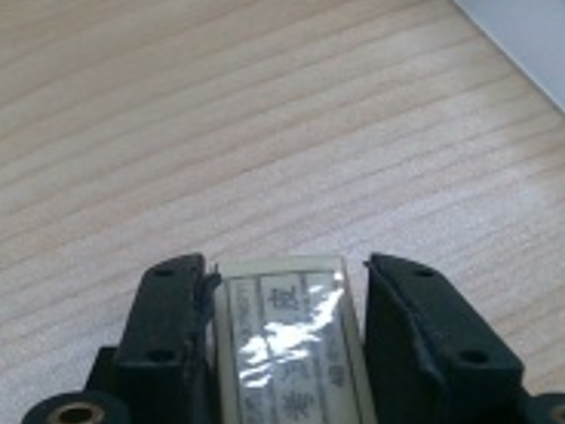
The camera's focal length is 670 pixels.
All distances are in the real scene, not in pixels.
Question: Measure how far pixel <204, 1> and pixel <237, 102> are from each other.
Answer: 34 mm.

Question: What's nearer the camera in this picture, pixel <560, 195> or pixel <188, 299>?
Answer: Pixel <188, 299>.

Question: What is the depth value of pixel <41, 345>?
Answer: 111 mm.

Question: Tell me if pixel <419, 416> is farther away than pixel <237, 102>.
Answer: No.

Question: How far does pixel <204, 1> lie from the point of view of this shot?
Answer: 165 mm.

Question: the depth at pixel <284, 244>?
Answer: 127 mm.

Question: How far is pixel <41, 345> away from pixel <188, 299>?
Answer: 43 mm.

